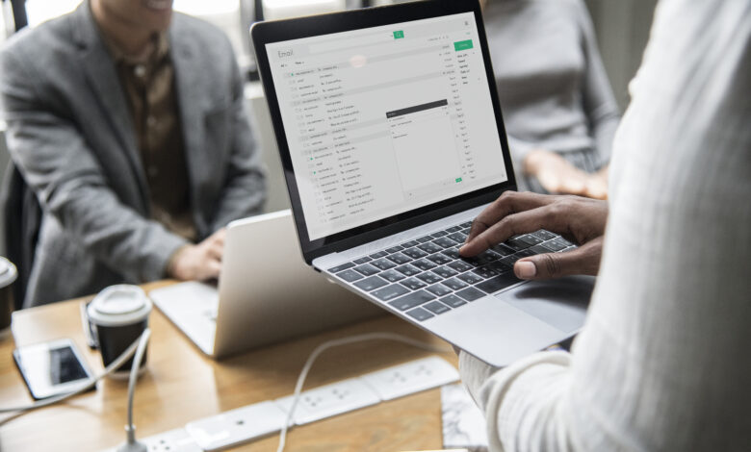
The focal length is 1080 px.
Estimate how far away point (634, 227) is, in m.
0.810
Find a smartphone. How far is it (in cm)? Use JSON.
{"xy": [52, 367], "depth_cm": 131.8}
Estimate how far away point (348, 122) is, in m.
1.171
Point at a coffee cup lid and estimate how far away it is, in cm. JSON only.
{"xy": [119, 306], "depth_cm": 130.3}
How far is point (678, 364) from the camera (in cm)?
80.4
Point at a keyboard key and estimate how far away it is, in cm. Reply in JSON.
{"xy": [498, 283], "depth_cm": 110.7}
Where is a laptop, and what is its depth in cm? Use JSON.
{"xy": [259, 292], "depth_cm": 130.0}
